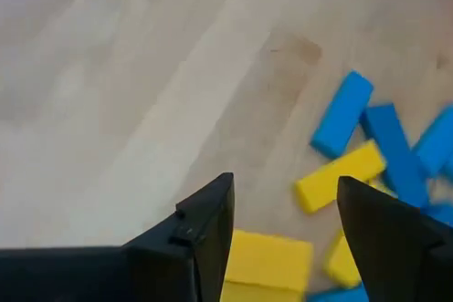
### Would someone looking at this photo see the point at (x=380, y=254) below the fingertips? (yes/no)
Yes.

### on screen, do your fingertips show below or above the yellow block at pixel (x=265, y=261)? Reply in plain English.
In the image, the fingertips are above the yellow block at pixel (x=265, y=261).

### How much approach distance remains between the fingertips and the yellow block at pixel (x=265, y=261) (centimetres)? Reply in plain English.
The remaining forward travel before the fingers are even with the yellow block at pixel (x=265, y=261) is 4.6 centimetres.

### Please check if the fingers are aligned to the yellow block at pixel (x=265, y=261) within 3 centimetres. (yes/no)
No

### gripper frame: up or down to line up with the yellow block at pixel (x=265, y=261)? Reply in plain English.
In the gripper's frame, pointing straight at the yellow block at pixel (x=265, y=261) requires the gripper to move down.

